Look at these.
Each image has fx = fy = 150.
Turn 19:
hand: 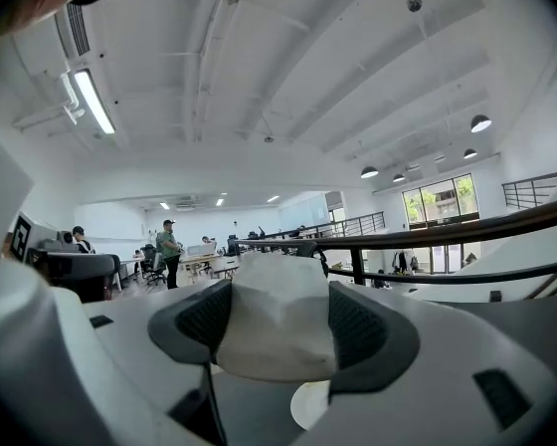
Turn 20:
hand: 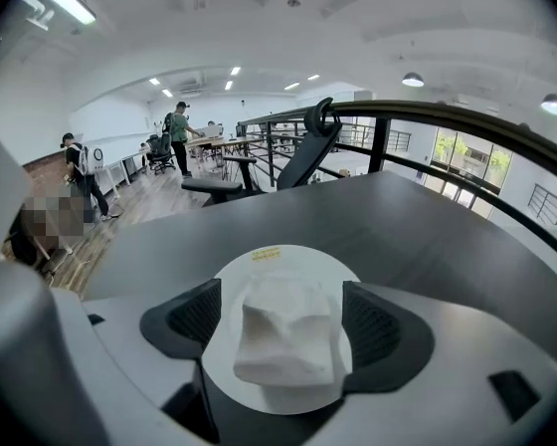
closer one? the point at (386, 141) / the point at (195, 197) The point at (386, 141).
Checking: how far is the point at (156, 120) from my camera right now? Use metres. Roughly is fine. Around 5.4 metres.
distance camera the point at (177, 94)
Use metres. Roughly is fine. Around 4.7 metres.
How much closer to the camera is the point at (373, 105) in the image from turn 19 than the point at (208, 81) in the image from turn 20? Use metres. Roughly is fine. 1.6 metres.
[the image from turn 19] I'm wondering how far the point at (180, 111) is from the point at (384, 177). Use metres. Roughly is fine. Around 8.2 metres.
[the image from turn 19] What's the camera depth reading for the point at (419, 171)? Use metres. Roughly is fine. Around 4.9 metres.
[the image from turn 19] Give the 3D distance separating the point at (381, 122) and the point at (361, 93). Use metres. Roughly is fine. Around 1.5 metres.
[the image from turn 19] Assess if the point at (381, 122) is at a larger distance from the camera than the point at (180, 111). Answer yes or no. Yes.
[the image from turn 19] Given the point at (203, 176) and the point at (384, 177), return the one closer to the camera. The point at (203, 176).
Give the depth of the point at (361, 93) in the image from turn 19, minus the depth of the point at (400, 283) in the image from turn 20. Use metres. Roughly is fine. 2.4 metres.
